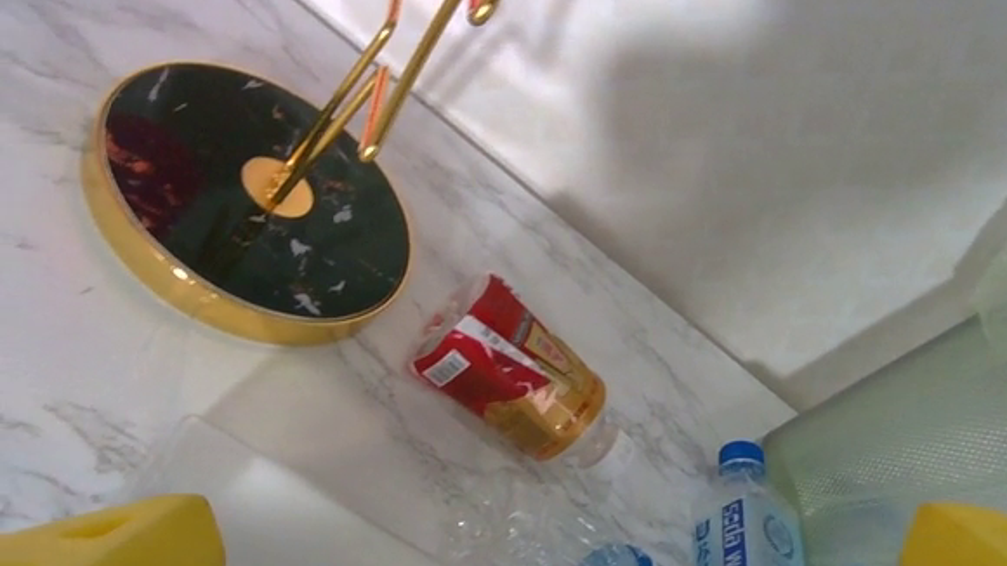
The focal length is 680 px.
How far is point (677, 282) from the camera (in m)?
0.610
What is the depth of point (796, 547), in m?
0.427
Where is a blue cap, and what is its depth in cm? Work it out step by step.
Pixel: (738, 457)
Opposite edges: (719, 458), (764, 458)
Size in pixels = 764 - 719 = 45 px
Actual size ≈ 3.1 cm
Depth = focal length × actual size / size in pixels = 680 × 3.1 / 45 = 46.8 cm
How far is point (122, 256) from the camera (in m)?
0.272
